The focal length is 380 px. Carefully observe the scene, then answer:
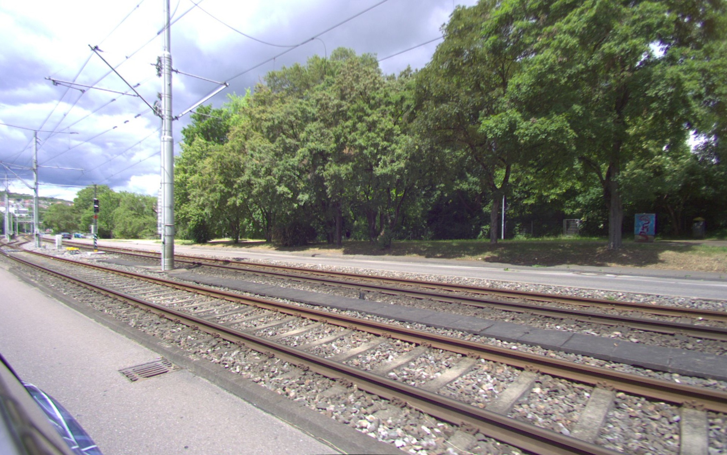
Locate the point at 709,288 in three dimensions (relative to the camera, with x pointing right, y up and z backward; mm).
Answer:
(7851, -1351, -8447)

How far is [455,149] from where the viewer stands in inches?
738

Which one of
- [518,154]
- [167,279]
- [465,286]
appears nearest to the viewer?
[465,286]

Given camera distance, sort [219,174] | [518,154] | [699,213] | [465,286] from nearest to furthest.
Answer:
[465,286] < [518,154] < [699,213] < [219,174]

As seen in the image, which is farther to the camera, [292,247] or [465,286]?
[292,247]

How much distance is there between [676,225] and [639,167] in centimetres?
398

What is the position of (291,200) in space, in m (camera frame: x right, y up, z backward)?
(-4.19, 1.55, -23.89)

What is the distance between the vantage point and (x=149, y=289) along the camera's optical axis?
10.1m

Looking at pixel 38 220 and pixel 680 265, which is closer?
pixel 680 265

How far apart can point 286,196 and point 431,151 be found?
1065cm

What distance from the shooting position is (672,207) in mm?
21373

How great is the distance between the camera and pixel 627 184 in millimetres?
13645

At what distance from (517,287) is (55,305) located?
32.4ft

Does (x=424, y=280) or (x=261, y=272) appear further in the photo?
(x=261, y=272)

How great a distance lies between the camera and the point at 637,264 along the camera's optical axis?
13.0m

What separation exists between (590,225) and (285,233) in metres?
21.3

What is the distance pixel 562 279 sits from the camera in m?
10.4

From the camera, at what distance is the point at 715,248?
44.2 feet

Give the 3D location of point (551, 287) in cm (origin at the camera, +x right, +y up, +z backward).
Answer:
(422, -130, -822)

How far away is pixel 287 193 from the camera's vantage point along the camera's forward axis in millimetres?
22894

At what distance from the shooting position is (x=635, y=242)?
688 inches

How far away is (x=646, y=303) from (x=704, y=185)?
55.0ft

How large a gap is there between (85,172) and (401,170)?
1428 inches
